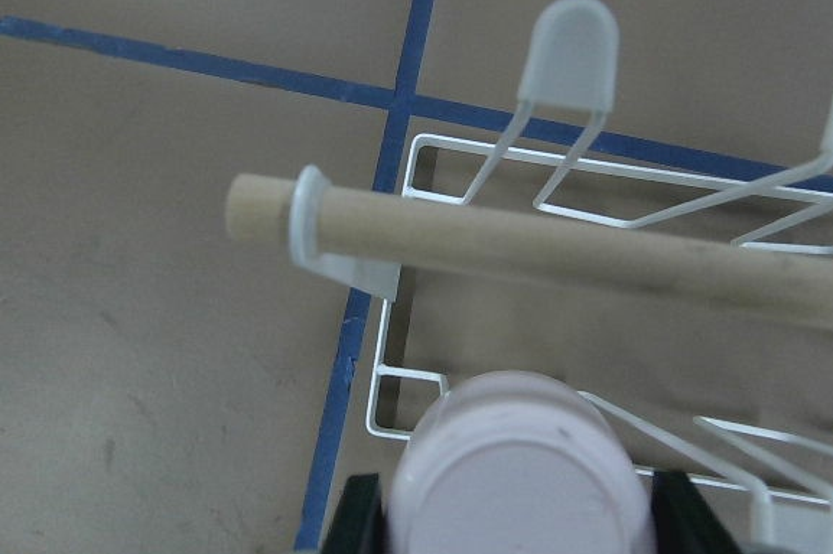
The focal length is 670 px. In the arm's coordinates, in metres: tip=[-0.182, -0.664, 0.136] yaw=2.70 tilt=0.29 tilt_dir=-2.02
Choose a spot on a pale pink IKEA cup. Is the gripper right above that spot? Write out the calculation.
Pale pink IKEA cup: pixel (520, 502)
Going straight down, the gripper lands at: (514, 505)
Gap right in the image ≈ 0.000 m
Gap up in the image ≈ 0.004 m
Image right, in the arm's axes = (cos(yaw), sin(yaw)) = (cos(2.70), sin(2.70)) = (-0.904, 0.427)
Image up, in the arm's axes = (-sin(yaw), cos(yaw)) = (-0.427, -0.904)
Move = gap right × image right + gap up × image up = 0.000 × (-0.904, 0.427) + 0.004 × (-0.427, -0.904) = (-0.002, -0.004) m
Goal = tip + move = (-0.182, -0.664) + (-0.002, -0.004) = (-0.184, -0.668) m
Length of the move = √((-0.002)² + (-0.004)²) = 0.004 m
Lined up (within 0.02 m)? 0.004 < 0.02, so yes
